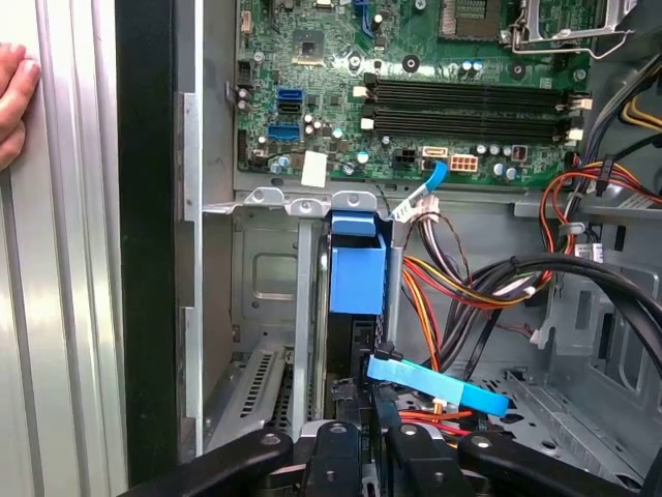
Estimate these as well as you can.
- i need the depth for the disk near (x=357, y=273)
Use inches.
- 6.4 inches
- What's the depth to the spot at pixel (x=451, y=398) in inches?
- 6.4 inches
- Which is at a greater distance from the camera, the spot at pixel (x=250, y=90) or the spot at pixel (x=328, y=313)?
- the spot at pixel (x=250, y=90)
- Tell me the distance from the viewpoint to the spot at pixel (x=378, y=430). Use inches.
- 4.9 inches
- Determine whether the spot at pixel (x=171, y=379) or the spot at pixel (x=323, y=138) is closer to the camera.
- the spot at pixel (x=171, y=379)
